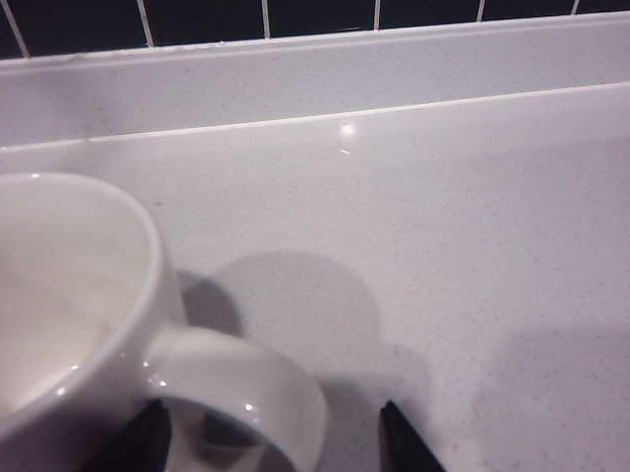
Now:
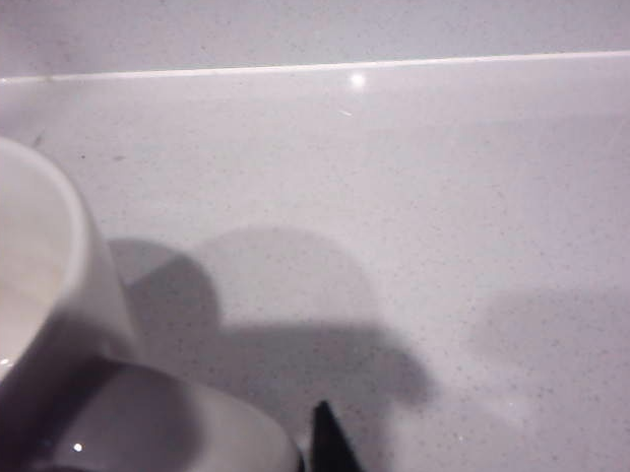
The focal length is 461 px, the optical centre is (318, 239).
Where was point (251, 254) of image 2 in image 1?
[281, 275]
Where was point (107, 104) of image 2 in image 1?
[141, 159]
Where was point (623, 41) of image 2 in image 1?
[590, 77]
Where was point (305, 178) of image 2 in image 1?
[321, 209]
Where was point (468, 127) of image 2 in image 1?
[460, 159]
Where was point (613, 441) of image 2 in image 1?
[611, 408]
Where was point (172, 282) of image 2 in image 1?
[216, 302]
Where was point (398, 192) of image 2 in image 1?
[404, 216]
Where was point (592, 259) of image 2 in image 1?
[579, 261]
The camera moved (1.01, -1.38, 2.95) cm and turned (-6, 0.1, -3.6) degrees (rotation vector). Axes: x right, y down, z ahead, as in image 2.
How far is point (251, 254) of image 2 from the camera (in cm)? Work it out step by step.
Same point in image 1: (281, 275)
Lens distortion: small
Corrected for the turn = (281, 275) rotated by (6, -0.1, 3.6) degrees = (280, 224)
Parallax in y = 224 − 254 = -30 px
Pixels from centre = 224 − 239 = -15 px
Depth = (focal length × move down − pixels from centre × move ahead) / parallax = (461 × (-1.38) − (-15) × 2.95) / (-30) = (-636.18 − (-44.25)) / (-30) = -591.93 / (-30) = 19.7 cm
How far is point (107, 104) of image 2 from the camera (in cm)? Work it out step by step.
Same point in image 1: (141, 159)
Lens distortion: small
Corrected for the turn = (141, 159) rotated by (6, -0.1, 3.6) degrees = (143, 97)
Parallax in x = 143 − 107 = 36 px
Pixels from centre = 143 − 318 = -175 px
Depth = (focal length × move right − pixels from centre × move ahead) / parallax = (461 × 1.01 − (-175) × 2.95) / 36 = (465.61 − (-516.25)) / 36 = 981.86 / 36 = 27.3 cm
